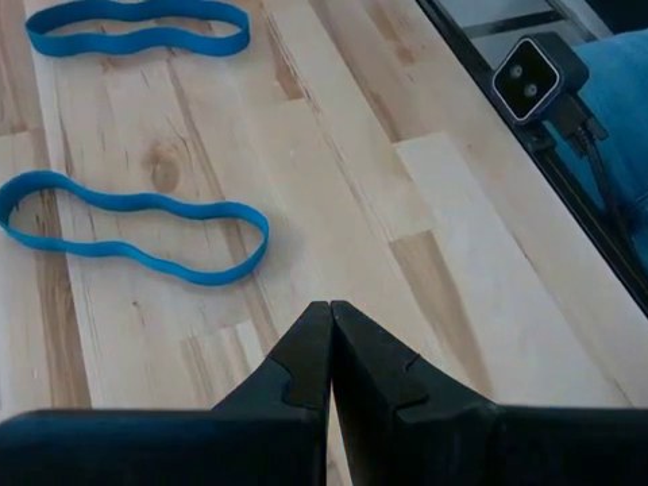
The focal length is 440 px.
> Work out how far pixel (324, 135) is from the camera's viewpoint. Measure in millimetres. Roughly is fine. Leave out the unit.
304
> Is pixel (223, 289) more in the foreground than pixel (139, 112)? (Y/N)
Y
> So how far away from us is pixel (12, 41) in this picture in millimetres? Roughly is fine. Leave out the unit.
300
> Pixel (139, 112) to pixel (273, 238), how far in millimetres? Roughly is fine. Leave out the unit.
130
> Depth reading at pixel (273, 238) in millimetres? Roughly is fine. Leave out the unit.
262
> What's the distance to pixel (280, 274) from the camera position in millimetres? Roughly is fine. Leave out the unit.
252
